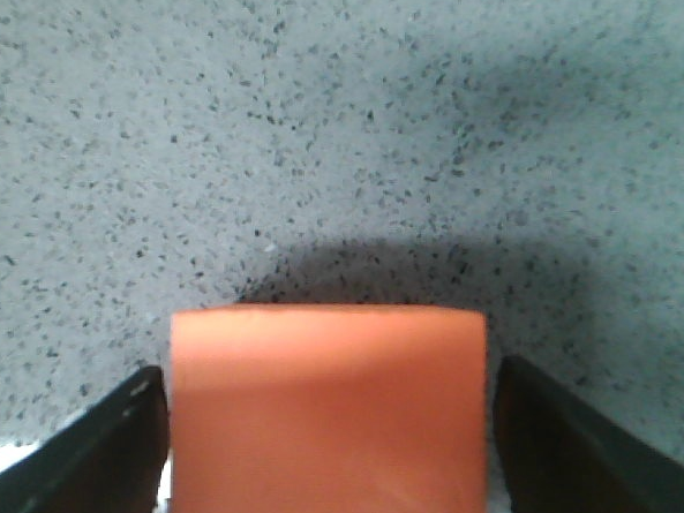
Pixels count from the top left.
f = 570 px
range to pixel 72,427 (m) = 0.088
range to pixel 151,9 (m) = 0.178
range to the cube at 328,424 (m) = 0.107
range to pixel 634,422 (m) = 0.170
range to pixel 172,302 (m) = 0.170
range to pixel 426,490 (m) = 0.106
